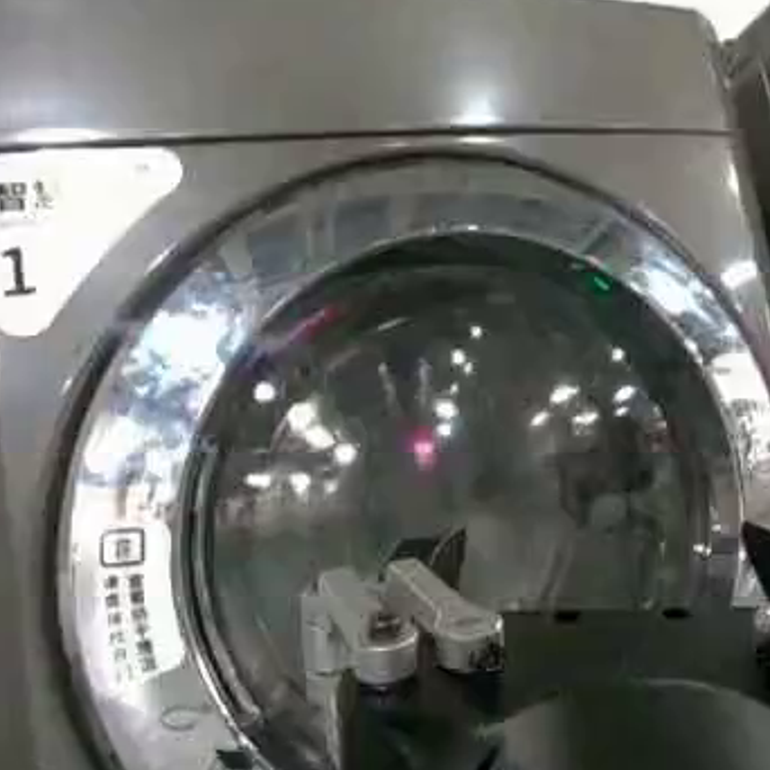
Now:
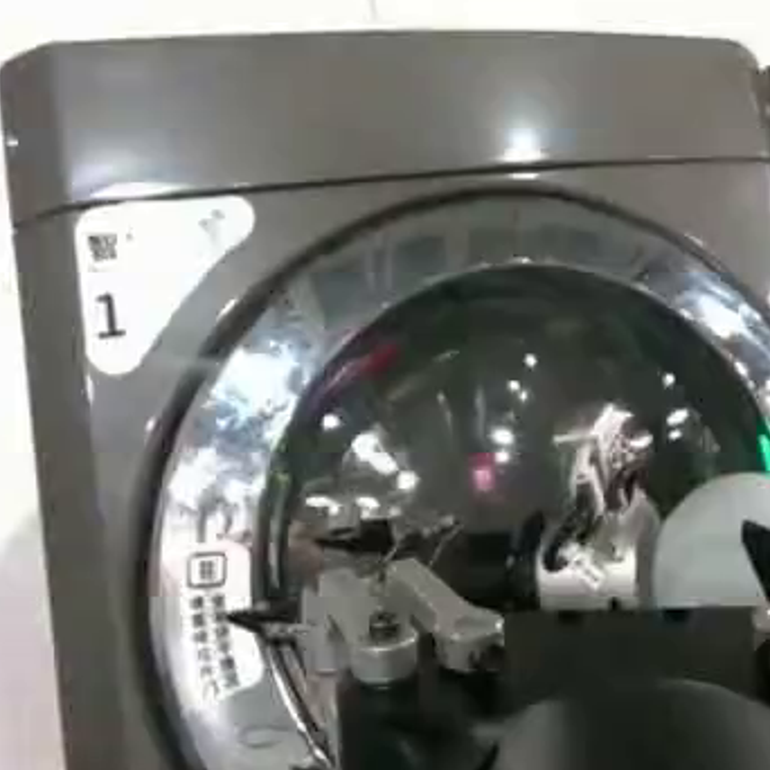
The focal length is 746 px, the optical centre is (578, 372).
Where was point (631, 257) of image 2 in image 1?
[583, 229]
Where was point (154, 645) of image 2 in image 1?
[63, 626]
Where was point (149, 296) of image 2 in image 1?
[62, 251]
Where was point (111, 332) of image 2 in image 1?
[19, 289]
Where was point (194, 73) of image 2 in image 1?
[116, 11]
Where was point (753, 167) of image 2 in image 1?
[709, 141]
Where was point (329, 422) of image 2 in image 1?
[262, 391]
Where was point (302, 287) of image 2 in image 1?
[234, 247]
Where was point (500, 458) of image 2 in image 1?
[443, 432]
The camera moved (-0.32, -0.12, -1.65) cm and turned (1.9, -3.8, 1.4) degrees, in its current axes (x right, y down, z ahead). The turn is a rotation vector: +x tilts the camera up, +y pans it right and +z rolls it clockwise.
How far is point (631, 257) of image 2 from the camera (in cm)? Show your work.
Same point in image 1: (583, 229)
Lens distortion: small
With the camera's turn undone = (583, 229) rotated by (-1.9, 3.8, -1.4) degrees = (629, 253)
Shift in y = 253 - 257 = -4 px, too small to triangulate
Depth by eye ≈ 65.4 cm
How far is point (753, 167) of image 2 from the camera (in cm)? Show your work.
Same point in image 1: (709, 141)
Lens distortion: small
With the camera's turn undone = (709, 141) rotated by (-1.9, 3.8, -1.4) degrees = (754, 161)
Shift in y = 161 - 167 = -6 px, too small to triangulate
Depth by eye ≈ 73.7 cm
